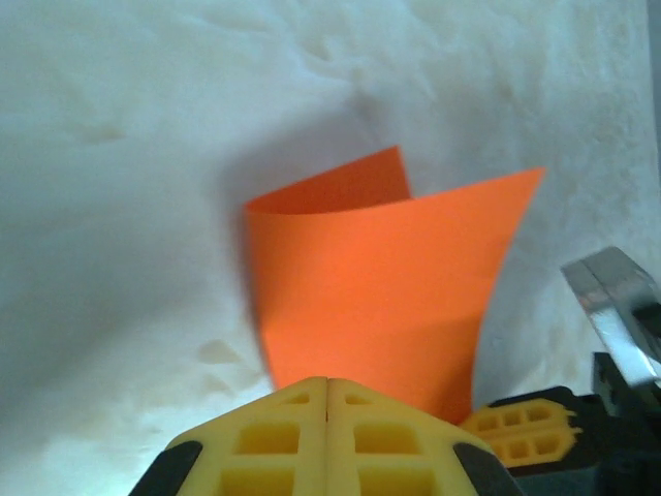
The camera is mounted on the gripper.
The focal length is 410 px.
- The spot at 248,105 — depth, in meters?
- Its depth is about 0.13 meters.
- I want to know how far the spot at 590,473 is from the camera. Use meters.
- Looks like 0.15 meters.
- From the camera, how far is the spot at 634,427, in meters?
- Around 0.16 meters.
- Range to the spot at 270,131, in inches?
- 6 inches from the camera.
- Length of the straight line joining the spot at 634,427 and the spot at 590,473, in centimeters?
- Somewhere around 3 centimeters.
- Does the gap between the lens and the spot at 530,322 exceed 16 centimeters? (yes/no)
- yes
